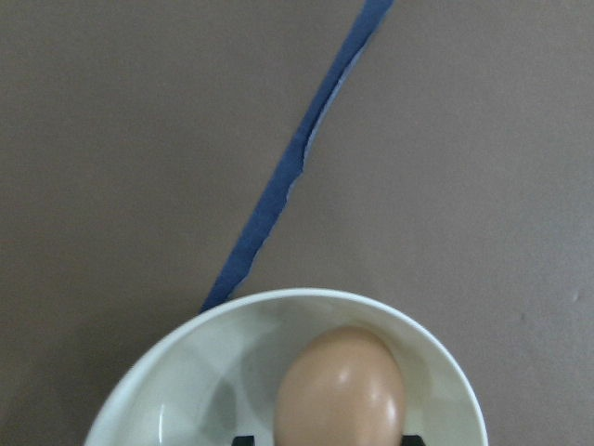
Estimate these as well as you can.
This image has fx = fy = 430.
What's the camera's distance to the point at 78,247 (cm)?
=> Around 15.3 centimeters.
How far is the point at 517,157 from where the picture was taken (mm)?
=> Around 185 millimeters.
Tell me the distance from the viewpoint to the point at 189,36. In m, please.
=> Around 0.157 meters.
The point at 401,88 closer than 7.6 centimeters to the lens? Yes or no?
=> No.
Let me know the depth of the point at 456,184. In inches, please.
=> Around 7.1 inches.
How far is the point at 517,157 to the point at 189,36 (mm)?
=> Around 142 millimeters.
